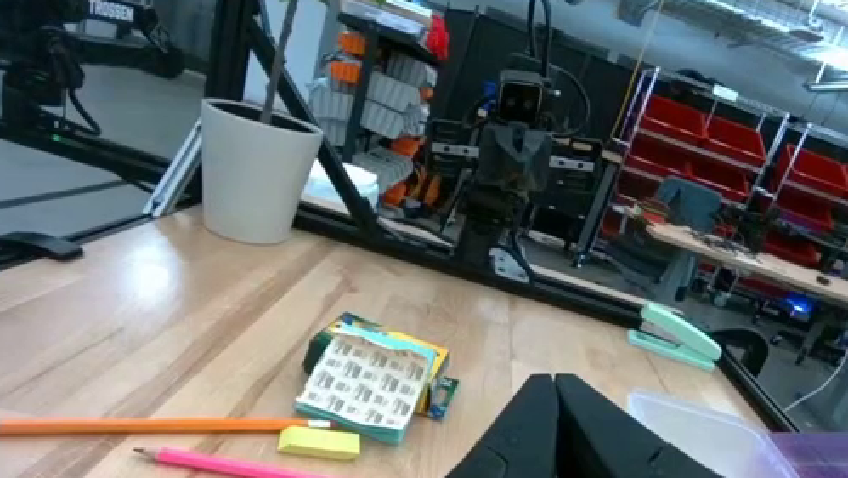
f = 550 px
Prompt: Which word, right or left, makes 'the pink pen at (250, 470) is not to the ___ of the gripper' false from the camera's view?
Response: left

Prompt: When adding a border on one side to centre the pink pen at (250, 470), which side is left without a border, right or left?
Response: right

